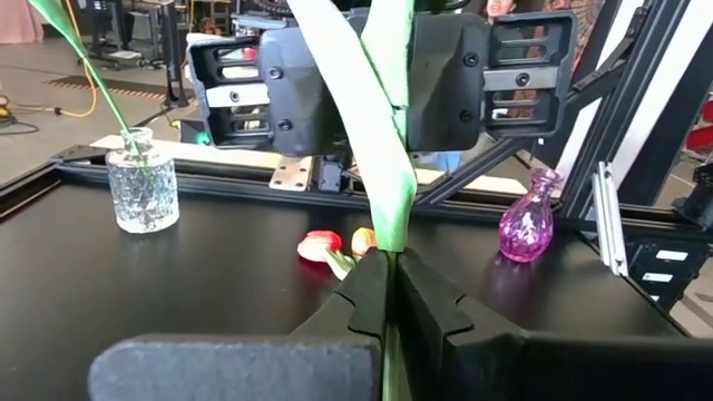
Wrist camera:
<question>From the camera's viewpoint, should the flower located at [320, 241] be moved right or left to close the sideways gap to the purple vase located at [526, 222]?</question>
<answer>Right.</answer>
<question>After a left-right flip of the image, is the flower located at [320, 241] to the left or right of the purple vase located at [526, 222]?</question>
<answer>Right.</answer>
